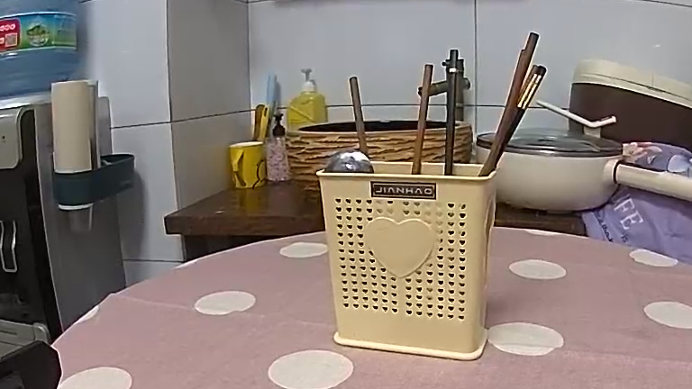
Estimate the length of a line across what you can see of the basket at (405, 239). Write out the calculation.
True size ≈ 13.3 cm
Edge pixels: (328, 254), (486, 264)
Size in the image = √((486 − 328)² + (264 − 254)²) = 158 px
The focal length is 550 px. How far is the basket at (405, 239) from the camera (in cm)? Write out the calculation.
Depth = focal length × true size ÷ size in the image = 550 × 13.3 ÷ 158 = 46.3 cm
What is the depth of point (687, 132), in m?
1.04
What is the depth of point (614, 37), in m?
1.21
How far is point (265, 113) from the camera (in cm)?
134.1
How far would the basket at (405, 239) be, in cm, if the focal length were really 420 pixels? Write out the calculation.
Depth = focal length × true size ÷ size in the image = 420 × 13.3 ÷ 158 = 35.4 cm
